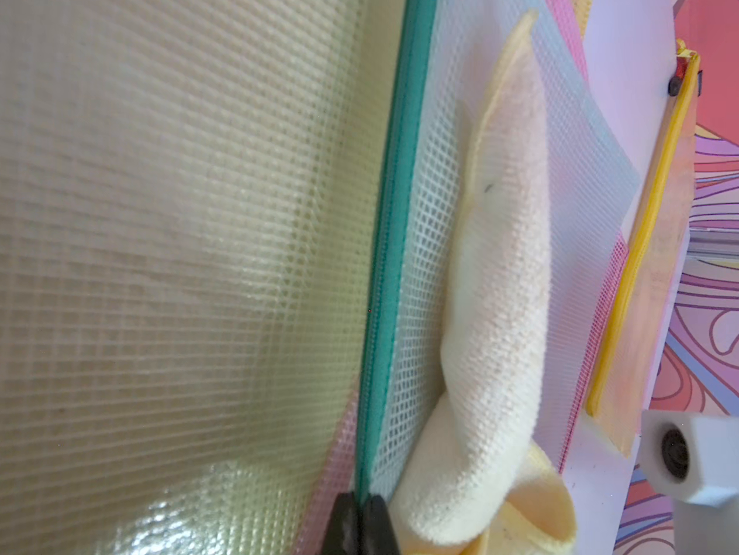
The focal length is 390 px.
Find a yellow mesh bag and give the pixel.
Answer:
(96, 252)

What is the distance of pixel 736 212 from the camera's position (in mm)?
612

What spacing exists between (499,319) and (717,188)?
2.207 ft

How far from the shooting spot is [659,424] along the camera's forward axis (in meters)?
0.168

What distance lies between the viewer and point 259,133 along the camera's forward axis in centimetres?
8.5

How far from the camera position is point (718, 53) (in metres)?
0.420

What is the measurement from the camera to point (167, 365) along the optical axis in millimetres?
79

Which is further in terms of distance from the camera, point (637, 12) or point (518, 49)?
point (637, 12)

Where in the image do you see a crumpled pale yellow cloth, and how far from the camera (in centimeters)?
(496, 314), 10.3 centimeters

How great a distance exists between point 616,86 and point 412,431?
0.262 m

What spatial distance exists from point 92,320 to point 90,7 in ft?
0.158

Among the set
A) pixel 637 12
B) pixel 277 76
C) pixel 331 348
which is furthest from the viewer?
pixel 637 12

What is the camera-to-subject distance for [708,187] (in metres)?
0.584

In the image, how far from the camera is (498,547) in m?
0.125

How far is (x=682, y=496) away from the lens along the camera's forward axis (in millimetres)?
153

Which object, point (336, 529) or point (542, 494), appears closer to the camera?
point (336, 529)

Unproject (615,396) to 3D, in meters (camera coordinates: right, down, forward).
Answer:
(0.233, 0.107, 0.379)

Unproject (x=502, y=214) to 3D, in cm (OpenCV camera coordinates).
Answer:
(3.4, -1.5, 10.2)

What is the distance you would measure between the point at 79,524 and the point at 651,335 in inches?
22.45
